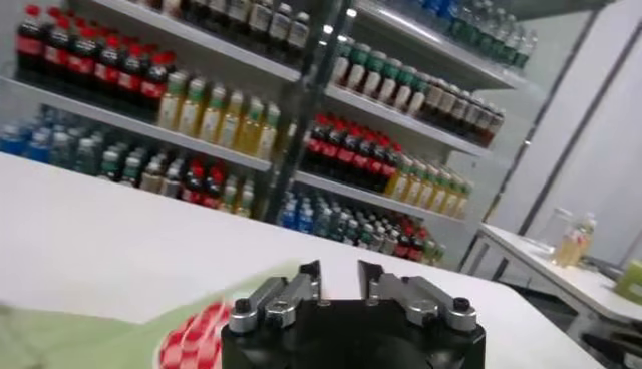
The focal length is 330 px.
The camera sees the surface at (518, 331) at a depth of 0.6 metres.
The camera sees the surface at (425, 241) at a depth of 1.6 metres.
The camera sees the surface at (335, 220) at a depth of 1.5 metres.
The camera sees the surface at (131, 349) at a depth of 0.3 metres.
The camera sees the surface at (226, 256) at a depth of 0.5 metres.
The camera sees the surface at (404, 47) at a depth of 1.6 metres.
